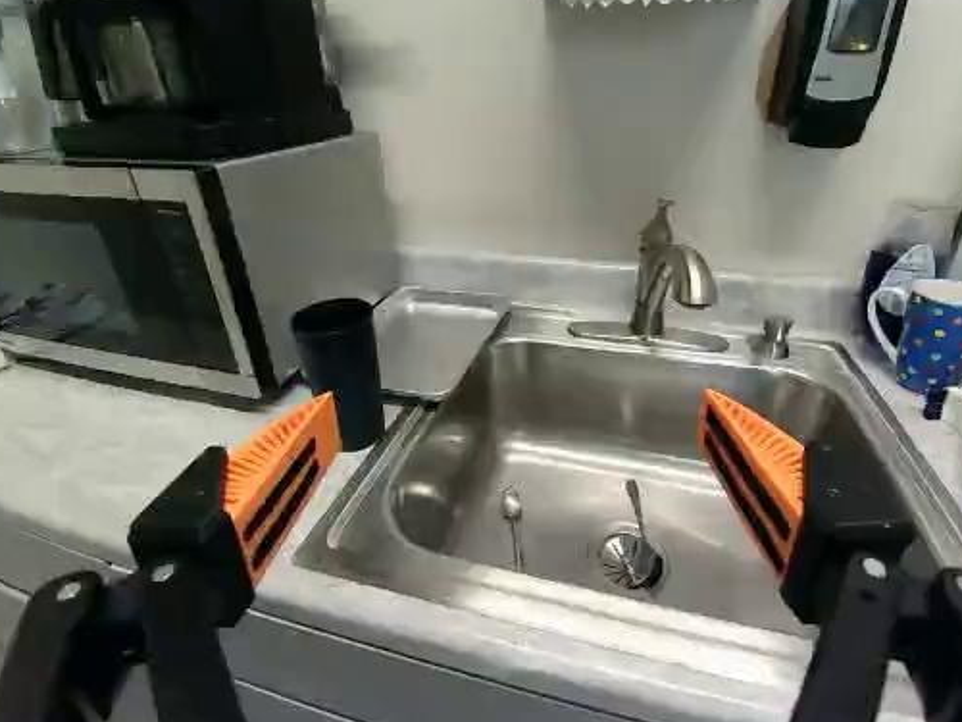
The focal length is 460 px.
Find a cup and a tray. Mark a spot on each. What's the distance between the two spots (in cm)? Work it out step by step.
Cup: at (947, 318), depth ≈ 56.0 cm
Tray: at (430, 330), depth ≈ 80.3 cm
Gap across the image ≈ 68.9 cm
Depth gap = 80.3 - 56.0 = 24.3 cm
Straight-line distance = √(gap across the image² + depth gap²) = √(68.9² + 24.3²) = 73.1 cm
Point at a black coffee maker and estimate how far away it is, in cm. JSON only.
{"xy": [174, 22], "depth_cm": 56.9}
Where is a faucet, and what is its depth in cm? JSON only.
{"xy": [657, 276], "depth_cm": 66.3}
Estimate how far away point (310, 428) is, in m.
0.160
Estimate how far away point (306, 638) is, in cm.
39.8
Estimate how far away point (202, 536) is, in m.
0.107
